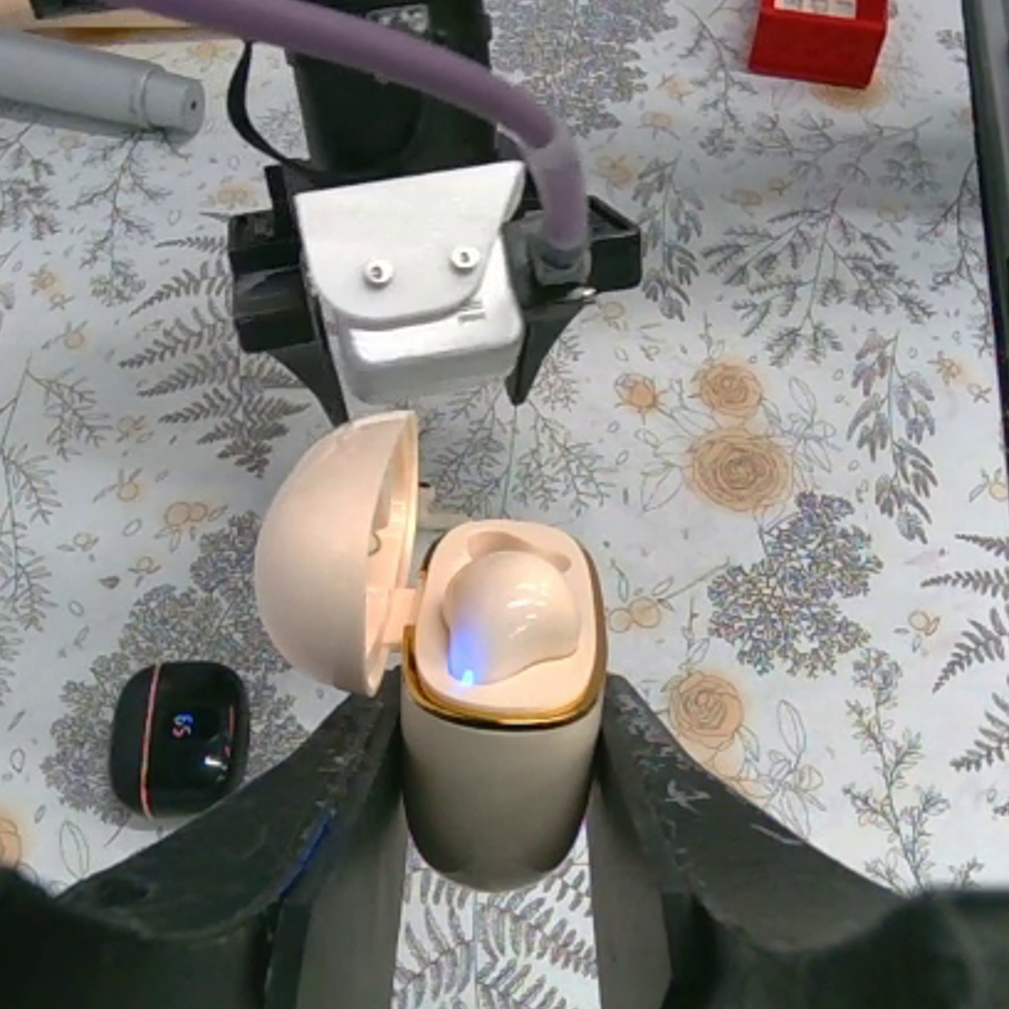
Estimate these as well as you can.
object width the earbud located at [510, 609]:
14 millimetres
